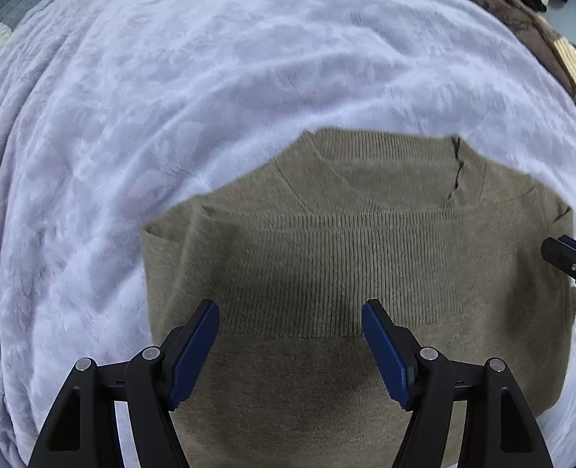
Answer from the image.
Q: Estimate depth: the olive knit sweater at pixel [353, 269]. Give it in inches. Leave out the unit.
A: 6.4
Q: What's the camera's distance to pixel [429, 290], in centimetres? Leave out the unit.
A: 15.7
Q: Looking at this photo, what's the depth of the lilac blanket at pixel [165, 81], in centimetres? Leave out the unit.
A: 20.3
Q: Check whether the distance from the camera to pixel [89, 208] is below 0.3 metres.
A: yes
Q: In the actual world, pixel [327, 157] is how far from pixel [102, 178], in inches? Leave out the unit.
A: 8.0
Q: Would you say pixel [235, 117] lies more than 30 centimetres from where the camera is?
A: no
